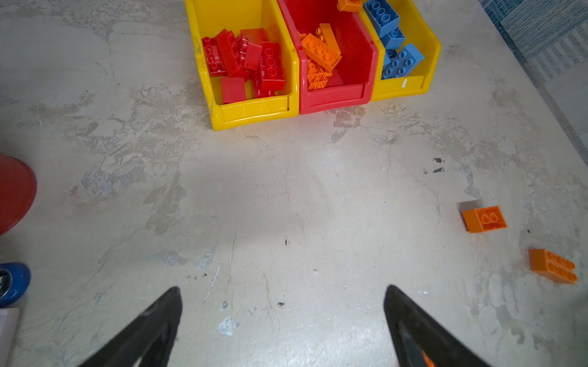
is the blue brick seen at <409, 57> down or up from the orange lego brick seen at <484, 219> in the frame
up
Horizontally, is the blue brick seen at <409, 57> on the left of the gripper?
No.
If you had to move the orange lego brick seen at <484, 219> by hand to line it up with the gripper, which sideways direction in the image would you move it?
left
